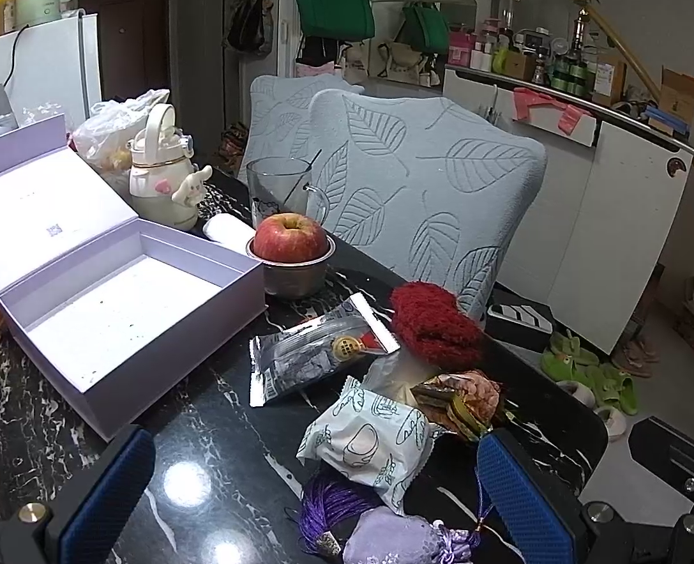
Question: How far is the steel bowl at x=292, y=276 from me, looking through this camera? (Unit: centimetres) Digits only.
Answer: 40.0

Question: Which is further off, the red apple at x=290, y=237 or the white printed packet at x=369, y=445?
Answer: red apple

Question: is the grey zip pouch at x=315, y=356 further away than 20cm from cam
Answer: yes

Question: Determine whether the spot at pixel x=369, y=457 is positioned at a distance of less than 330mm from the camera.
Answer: yes

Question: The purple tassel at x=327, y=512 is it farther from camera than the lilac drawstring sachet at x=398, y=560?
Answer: yes

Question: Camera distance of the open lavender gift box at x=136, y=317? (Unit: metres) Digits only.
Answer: 0.378

